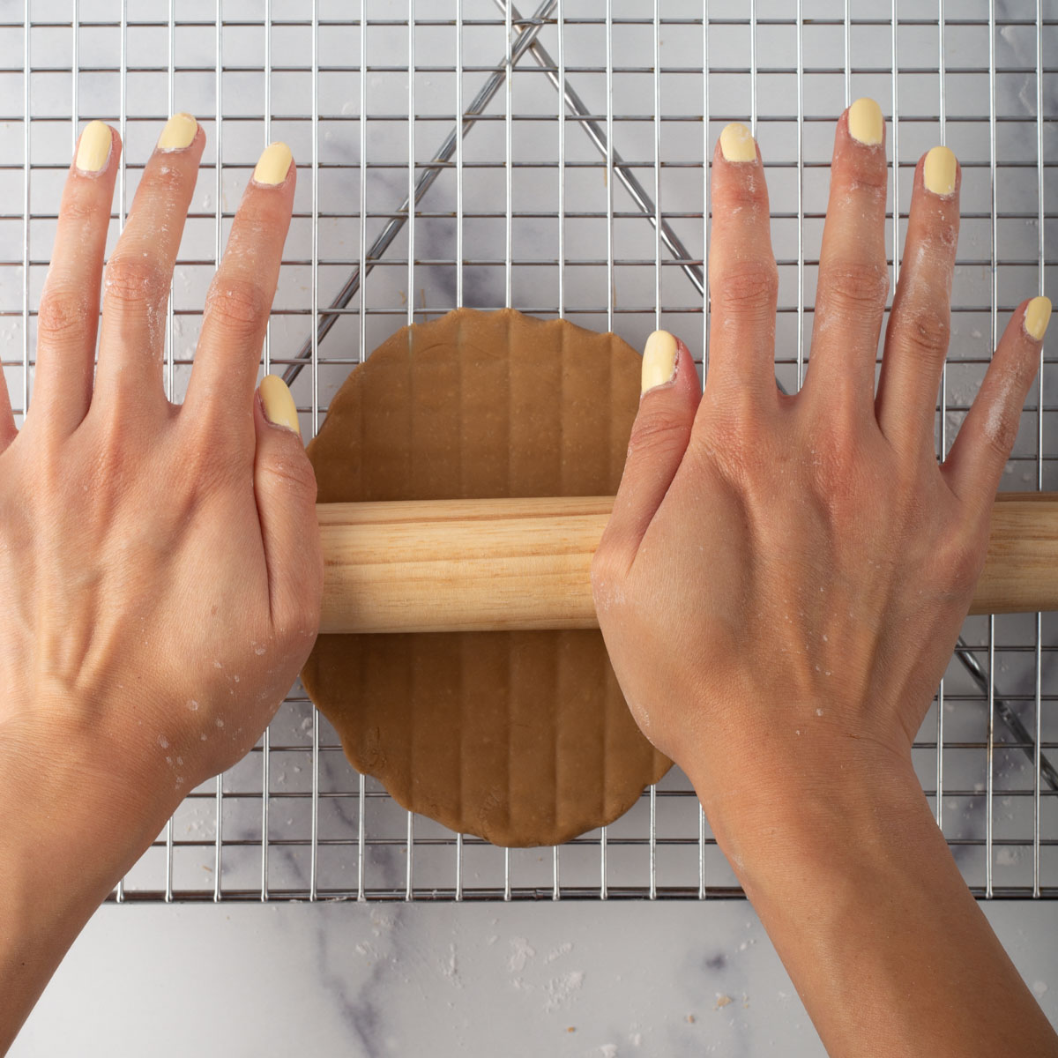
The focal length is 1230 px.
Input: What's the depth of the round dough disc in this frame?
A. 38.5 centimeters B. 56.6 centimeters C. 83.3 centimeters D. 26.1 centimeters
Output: A.
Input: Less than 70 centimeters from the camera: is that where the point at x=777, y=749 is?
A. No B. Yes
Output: B.
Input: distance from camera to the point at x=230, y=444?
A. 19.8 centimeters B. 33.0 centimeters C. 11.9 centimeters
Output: B.
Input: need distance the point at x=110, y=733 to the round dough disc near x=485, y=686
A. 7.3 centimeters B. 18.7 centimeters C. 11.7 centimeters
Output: C.
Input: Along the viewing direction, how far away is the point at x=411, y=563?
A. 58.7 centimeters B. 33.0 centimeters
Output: B.
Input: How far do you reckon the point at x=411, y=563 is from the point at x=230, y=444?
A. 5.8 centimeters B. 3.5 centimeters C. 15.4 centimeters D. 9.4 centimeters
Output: A.
